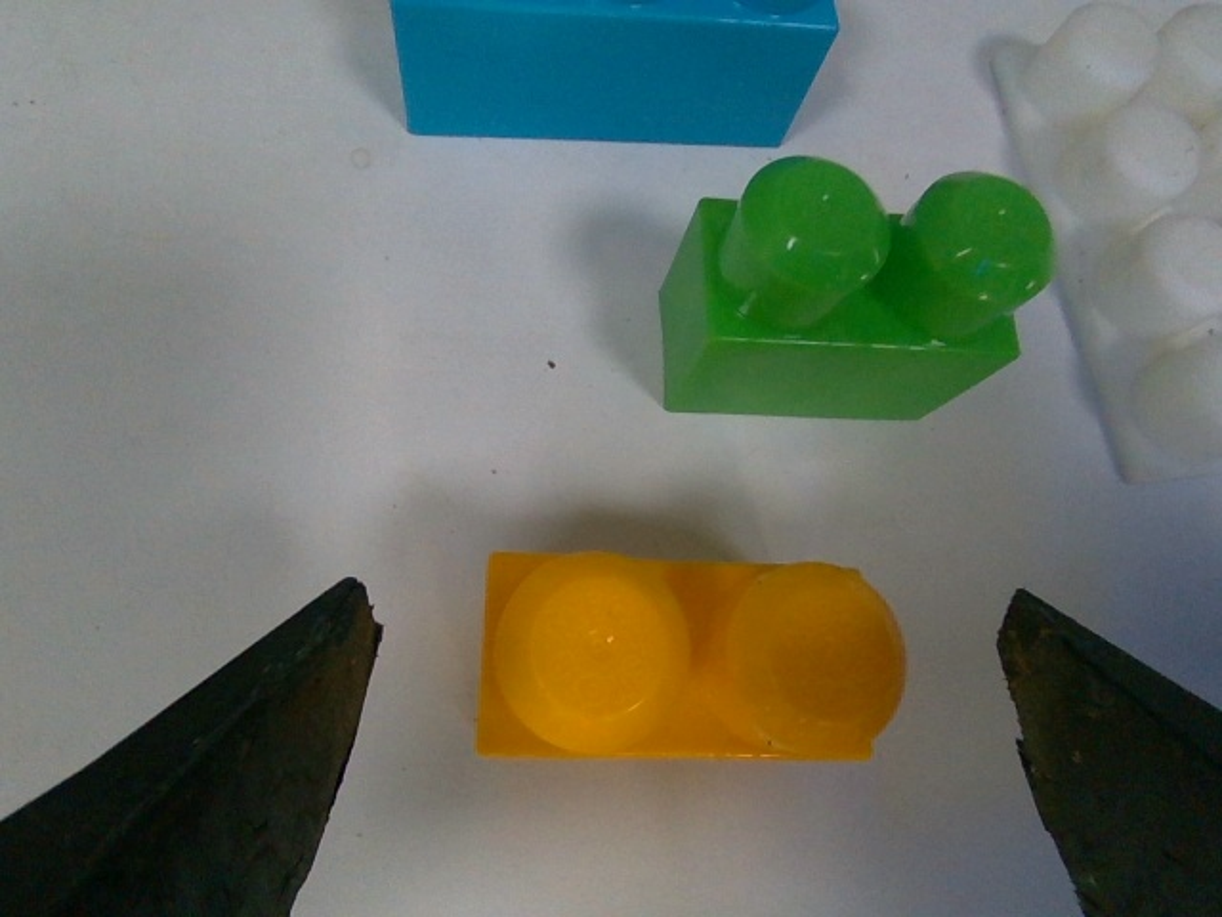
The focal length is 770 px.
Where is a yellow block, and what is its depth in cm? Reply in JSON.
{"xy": [617, 658], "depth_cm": 9.7}
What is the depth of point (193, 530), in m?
0.150
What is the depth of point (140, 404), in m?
0.156
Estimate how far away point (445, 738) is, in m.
0.144
